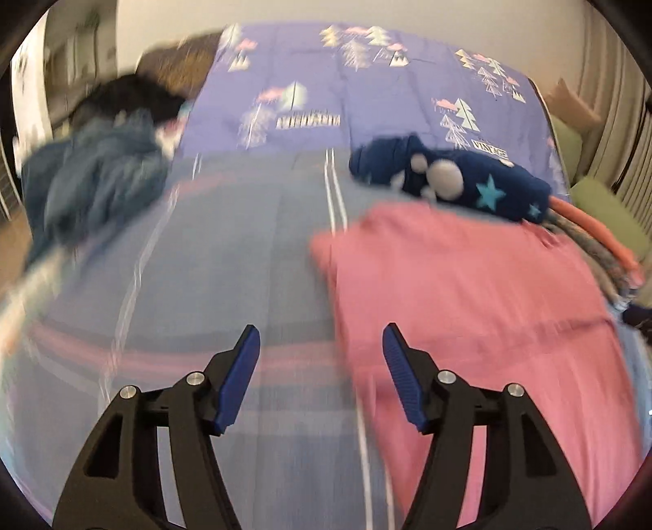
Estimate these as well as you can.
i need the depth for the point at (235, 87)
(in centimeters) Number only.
65.7

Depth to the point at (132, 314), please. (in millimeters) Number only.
258

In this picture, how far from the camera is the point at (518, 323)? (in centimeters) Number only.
17.2

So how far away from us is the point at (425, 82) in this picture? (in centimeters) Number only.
64.8

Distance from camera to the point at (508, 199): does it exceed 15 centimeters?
yes

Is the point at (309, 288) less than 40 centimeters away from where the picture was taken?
yes

